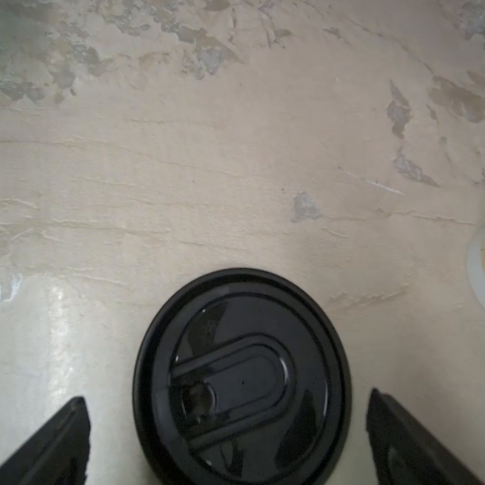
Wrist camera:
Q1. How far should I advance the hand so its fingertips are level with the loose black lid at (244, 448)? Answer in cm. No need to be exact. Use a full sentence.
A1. Along where the gripper points, the separation between its tips and the loose black lid at (244, 448) is 1 centimeter.

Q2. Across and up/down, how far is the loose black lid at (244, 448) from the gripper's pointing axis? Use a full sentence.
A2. To center the loose black lid at (244, 448) on the tool axis, the gripper moves 0.2 inches right and 1.1 inches down.

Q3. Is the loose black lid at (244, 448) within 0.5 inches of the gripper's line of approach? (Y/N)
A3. N

